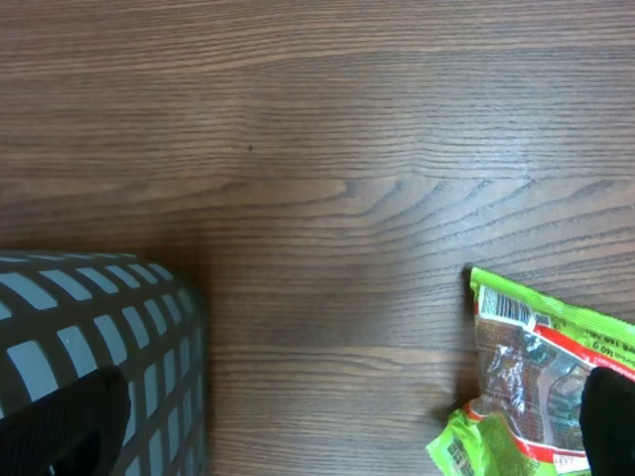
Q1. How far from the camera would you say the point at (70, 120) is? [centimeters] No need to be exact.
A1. Approximately 33 cm.

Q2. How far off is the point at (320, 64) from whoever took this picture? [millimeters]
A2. Approximately 307 mm.

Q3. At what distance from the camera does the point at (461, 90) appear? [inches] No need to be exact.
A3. Approximately 12 in.

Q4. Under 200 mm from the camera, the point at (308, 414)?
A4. No.

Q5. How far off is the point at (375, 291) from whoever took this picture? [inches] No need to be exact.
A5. Approximately 12 in.

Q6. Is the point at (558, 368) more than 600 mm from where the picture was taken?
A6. No.

